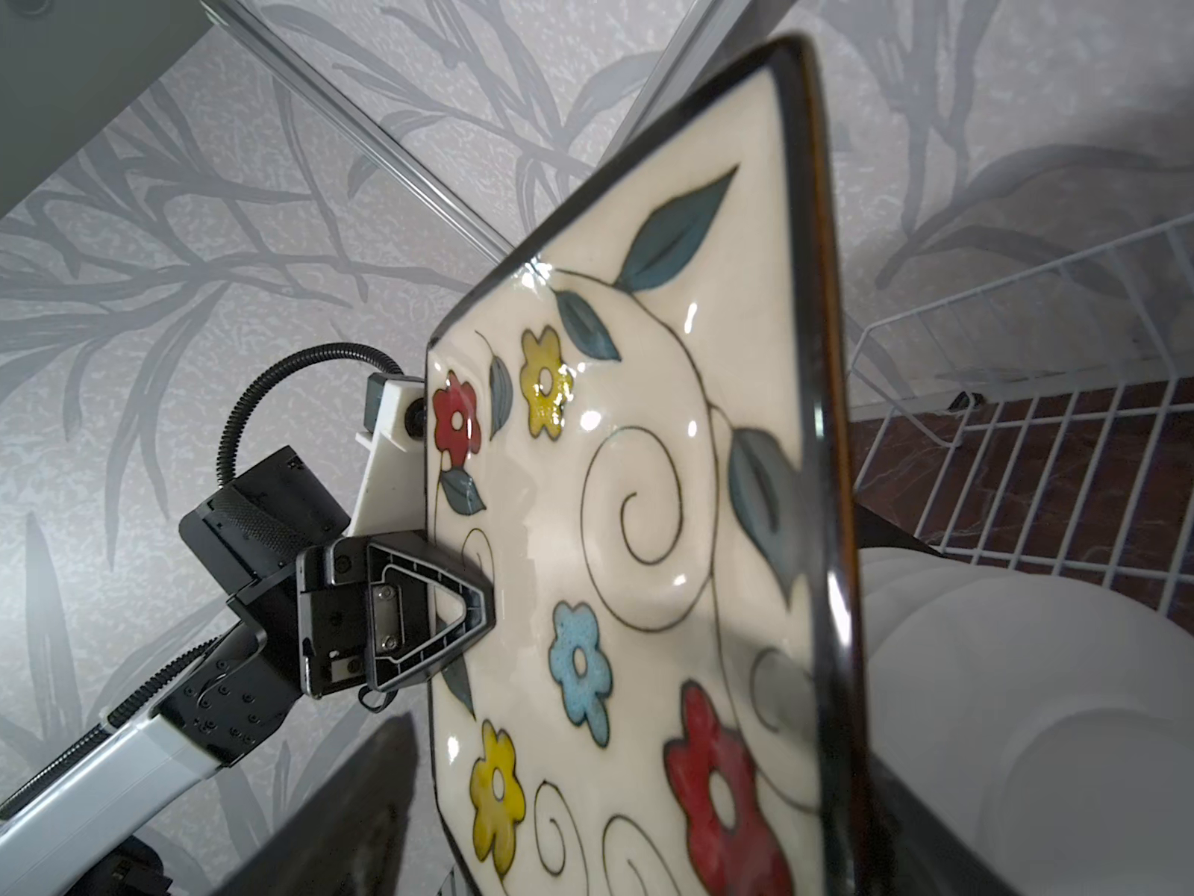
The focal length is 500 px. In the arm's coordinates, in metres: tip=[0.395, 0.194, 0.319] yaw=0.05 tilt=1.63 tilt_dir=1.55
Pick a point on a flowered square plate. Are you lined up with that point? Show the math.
Flowered square plate: at (651, 751)
Going straight down, the gripper lands at: (710, 813)
Offset right in the picture: about -0.010 m
Offset up in the picture: about 0.019 m
Picture right, in the arm's axes = (cos(yaw), sin(yaw)) = (cos(0.05), sin(0.05)) = (0.999, 0.050)
Picture up, in the arm's axes = (-sin(yaw), cos(yaw)) = (-0.050, 0.999)
Move = offset right * picture right + offset up * picture up = -0.010 * (0.999, 0.050) + 0.019 * (-0.050, 0.999) = (-0.011, 0.018) m
New position = tip + move = (0.395, 0.194) + (-0.011, 0.018) = (0.384, 0.212) m
Distance to move = sqrt((-0.011)^2 + 0.018^2) = 0.021 m
Lined up (within 0.02 m)? 0.021 >= 0.02, so no
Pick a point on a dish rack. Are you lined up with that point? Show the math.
Dish rack: at (1128, 458)
Going straight down, the gripper lands at: (710, 813)
Offset right in the picture: about 0.199 m
Offset up in the picture: about 0.244 m
Picture right, in the arm's axes = (cos(yaw), sin(yaw)) = (cos(0.05), sin(0.05)) = (0.999, 0.050)
Picture up, in the arm's axes = (-sin(yaw), cos(yaw)) = (-0.050, 0.999)
Move = offset right * picture right + offset up * picture up = 0.199 * (0.999, 0.050) + 0.244 * (-0.050, 0.999) = (0.187, 0.254) m
New position = tip + move = (0.395, 0.194) + (0.187, 0.254) = (0.582, 0.448) m
Distance to move = sqrt(0.187^2 + 0.254^2) = 0.315 m
Lined up (within 0.02 m)? 0.315 >= 0.02, so no
